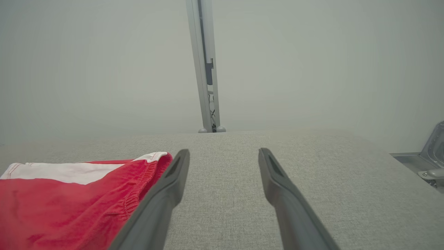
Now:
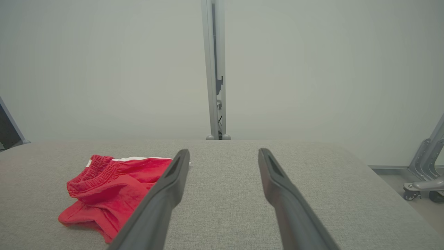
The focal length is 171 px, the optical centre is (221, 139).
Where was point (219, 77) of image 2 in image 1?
[208, 61]
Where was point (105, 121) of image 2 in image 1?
[83, 118]
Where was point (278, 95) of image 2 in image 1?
[277, 79]
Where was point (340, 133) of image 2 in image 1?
[347, 120]
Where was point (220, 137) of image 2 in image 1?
[214, 130]
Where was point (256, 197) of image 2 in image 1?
[259, 207]
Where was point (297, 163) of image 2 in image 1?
[307, 156]
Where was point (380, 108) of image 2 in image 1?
[391, 89]
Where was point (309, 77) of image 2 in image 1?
[312, 56]
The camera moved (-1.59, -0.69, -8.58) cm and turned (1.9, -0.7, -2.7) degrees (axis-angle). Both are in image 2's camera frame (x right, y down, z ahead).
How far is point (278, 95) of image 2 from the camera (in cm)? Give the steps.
Match in image 1: (277, 79)
Lens distortion: small
Without the rotation = (277, 79) rotated by (-1.9, 0.7, 2.7) degrees = (281, 88)
Parallax in y = 88 - 95 = -7 px, too small to triangulate
Depth: about 70.4 cm
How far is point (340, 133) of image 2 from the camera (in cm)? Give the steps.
Match in image 1: (347, 120)
Lens distortion: small
Without the rotation = (347, 120) rotated by (-1.9, 0.7, 2.7) degrees = (351, 132)
Parallax in x = 351 - 340 = 11 px
Pixels from centre = 351 - 221 = 130 px
Depth = (focal length * move right - pixels from centre * move ahead) / parallax = (171 * (-1.59) - 130 * (-8.58)) / 11 = (-271.89 - (-1115.4)) / 11 = 843.51 / 11 = 76.7 cm
